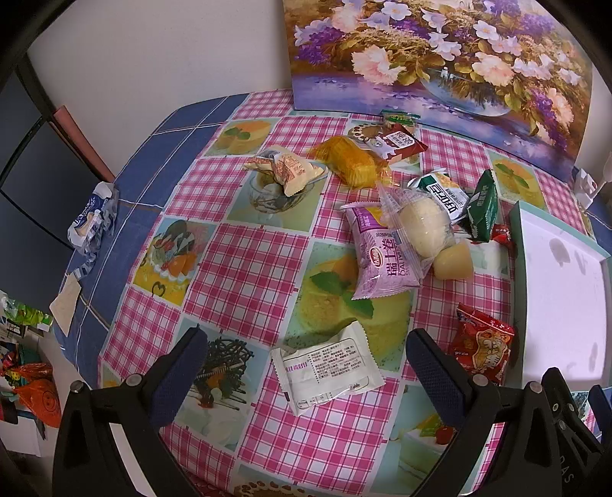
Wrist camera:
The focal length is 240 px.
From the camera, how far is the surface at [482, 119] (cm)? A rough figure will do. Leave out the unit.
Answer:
26
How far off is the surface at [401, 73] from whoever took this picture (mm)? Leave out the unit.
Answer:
265
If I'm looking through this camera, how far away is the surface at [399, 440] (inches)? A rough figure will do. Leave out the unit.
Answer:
6
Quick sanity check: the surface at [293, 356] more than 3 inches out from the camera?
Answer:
Yes
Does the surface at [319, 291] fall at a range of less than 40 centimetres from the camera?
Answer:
Yes
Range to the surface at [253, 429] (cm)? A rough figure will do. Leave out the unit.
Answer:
18
